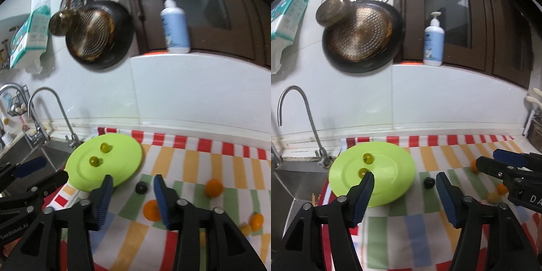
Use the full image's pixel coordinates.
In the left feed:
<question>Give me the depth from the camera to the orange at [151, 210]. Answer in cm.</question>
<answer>Approximately 19.5cm</answer>
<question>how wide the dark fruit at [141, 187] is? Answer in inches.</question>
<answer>Approximately 1.0in</answer>
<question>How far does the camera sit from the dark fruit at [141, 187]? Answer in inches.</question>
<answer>Approximately 9.7in</answer>
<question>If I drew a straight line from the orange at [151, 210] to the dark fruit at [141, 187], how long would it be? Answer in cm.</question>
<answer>Approximately 5.9cm</answer>
